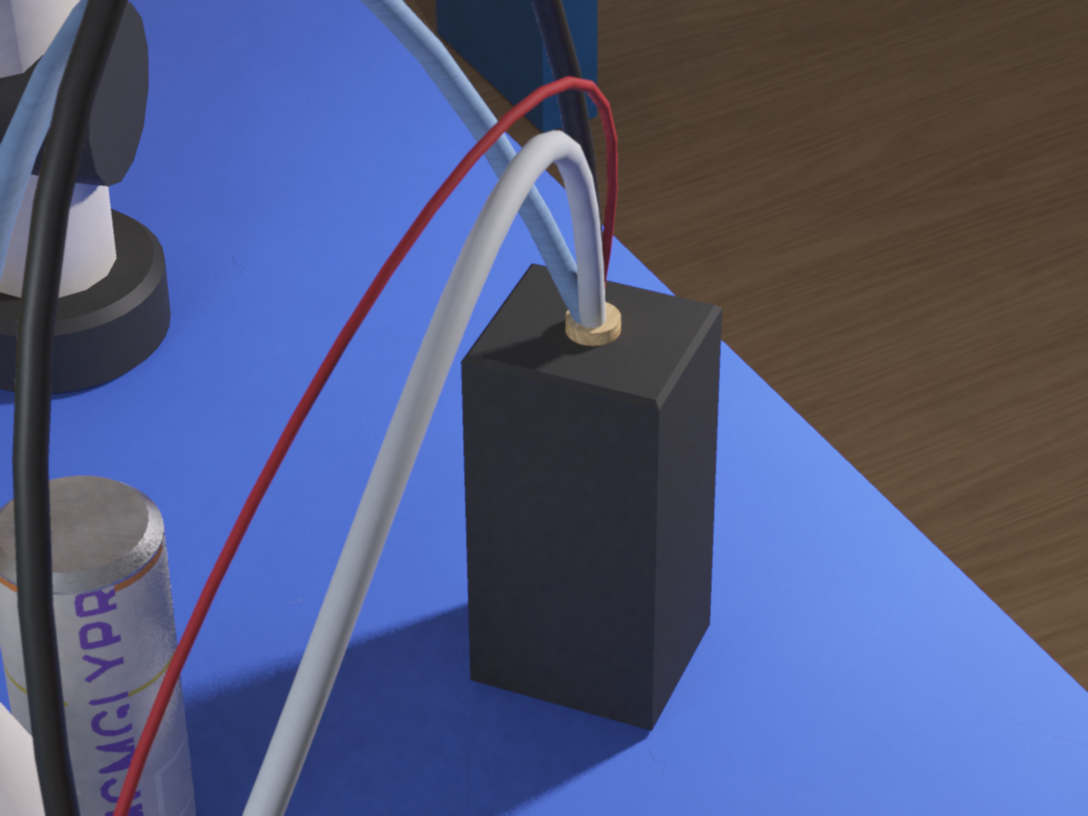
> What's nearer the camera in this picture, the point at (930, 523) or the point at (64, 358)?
The point at (64, 358)
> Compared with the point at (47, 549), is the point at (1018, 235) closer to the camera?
No
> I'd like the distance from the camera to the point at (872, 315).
88.1 inches
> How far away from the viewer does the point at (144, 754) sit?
26.0 inches
